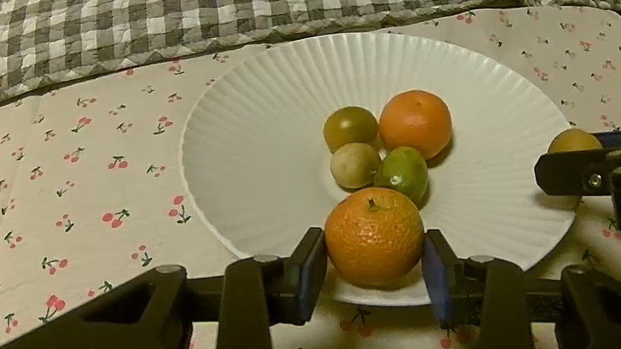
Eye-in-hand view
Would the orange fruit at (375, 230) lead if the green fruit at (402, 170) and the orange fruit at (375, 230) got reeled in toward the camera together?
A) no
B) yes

B

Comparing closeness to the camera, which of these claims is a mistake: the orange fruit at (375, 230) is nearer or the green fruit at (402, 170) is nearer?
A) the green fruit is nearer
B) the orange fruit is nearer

A

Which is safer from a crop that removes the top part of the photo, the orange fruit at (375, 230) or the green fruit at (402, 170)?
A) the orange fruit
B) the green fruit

A

